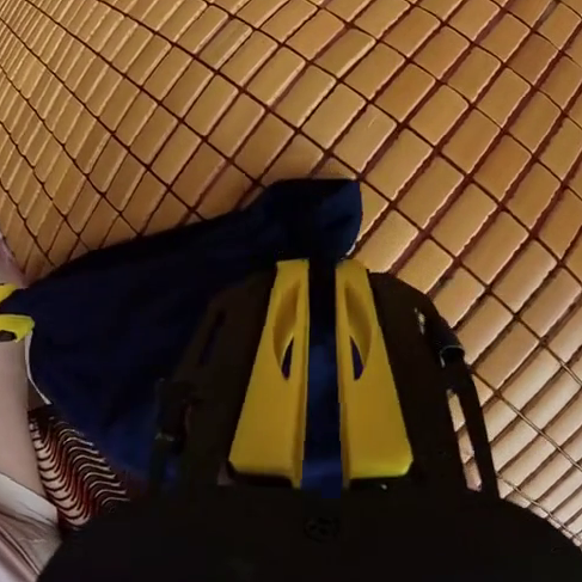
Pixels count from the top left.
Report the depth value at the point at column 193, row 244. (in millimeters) ~186 millimeters
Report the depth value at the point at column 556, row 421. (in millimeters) ~154 millimeters
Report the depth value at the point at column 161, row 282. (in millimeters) ~192 millimeters
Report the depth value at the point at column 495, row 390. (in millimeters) ~161 millimeters
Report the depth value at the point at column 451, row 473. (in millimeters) ~55 millimeters
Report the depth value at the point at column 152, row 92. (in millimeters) ~187 millimeters
